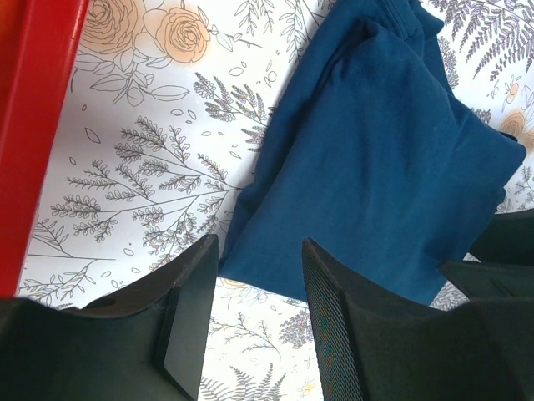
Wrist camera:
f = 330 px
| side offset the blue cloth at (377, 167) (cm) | 8.0 right |
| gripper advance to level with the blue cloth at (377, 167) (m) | 0.080 |
